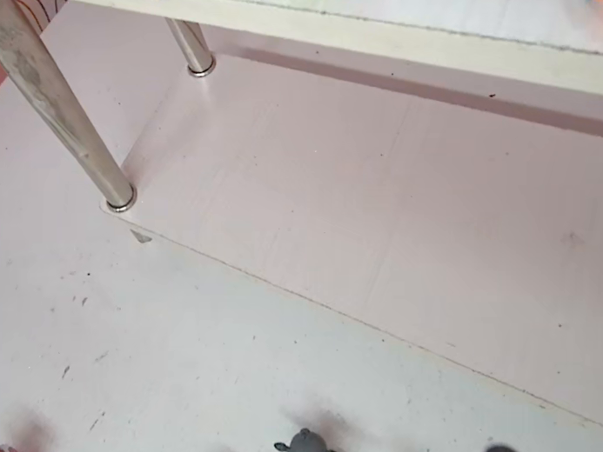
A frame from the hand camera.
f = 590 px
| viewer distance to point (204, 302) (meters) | 0.55 |
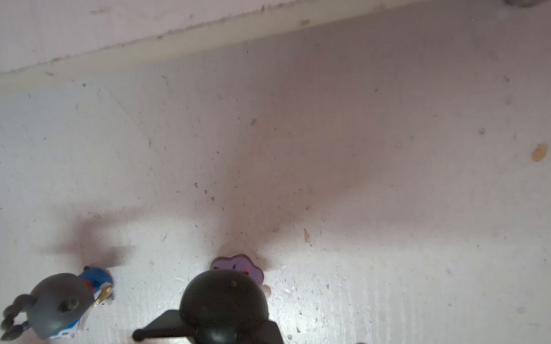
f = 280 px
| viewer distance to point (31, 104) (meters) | 0.14 |
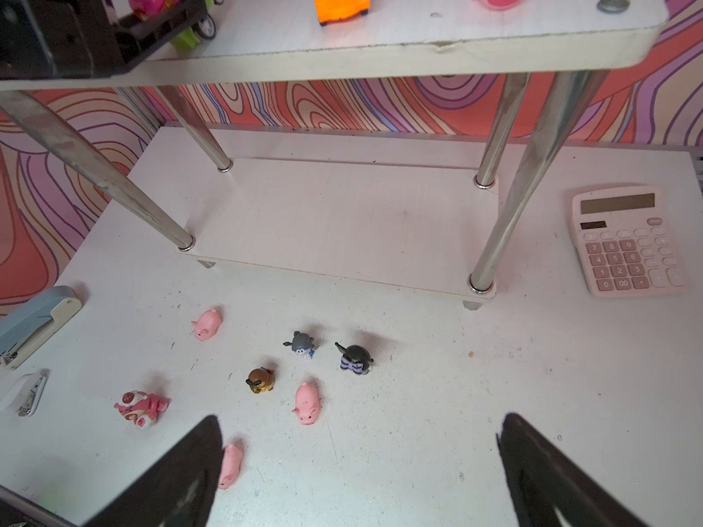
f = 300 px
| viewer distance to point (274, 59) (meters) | 0.17 |
